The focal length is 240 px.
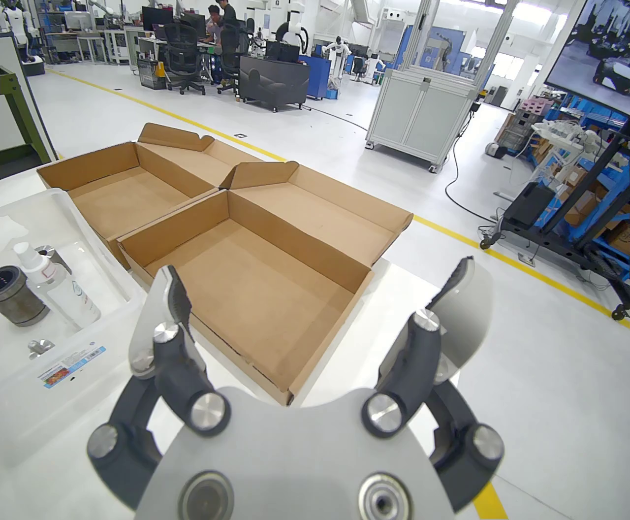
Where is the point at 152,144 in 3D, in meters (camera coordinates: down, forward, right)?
(-0.270, 0.597, -0.405)

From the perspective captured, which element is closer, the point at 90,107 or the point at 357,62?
the point at 90,107

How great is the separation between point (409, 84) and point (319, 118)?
4.942 ft

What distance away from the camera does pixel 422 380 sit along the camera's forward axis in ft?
0.224

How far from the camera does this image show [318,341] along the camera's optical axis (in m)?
0.338

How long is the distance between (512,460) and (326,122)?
3614 millimetres

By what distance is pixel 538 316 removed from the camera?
1193 millimetres

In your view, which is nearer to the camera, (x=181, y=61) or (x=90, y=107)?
(x=90, y=107)

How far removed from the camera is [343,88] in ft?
18.729

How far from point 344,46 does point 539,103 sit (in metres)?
4.001

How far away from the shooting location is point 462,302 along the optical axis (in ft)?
0.268

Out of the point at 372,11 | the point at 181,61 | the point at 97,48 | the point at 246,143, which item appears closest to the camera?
the point at 246,143

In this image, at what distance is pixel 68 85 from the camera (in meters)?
3.065

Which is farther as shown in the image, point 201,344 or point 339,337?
point 339,337

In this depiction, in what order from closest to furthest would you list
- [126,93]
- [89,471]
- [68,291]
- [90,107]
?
[89,471], [68,291], [90,107], [126,93]

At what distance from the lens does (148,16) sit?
128.64 inches

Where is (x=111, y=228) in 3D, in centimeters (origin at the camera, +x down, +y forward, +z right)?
(-3.8, 43.4, -37.4)

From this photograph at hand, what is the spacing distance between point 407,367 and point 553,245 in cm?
210.6

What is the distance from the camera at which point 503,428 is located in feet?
2.542

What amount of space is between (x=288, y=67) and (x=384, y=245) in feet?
11.828

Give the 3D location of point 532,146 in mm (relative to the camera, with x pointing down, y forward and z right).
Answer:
(-1486, 3163, 3252)

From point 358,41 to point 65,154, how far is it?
6.566 m

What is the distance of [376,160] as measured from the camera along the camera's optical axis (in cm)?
249.4
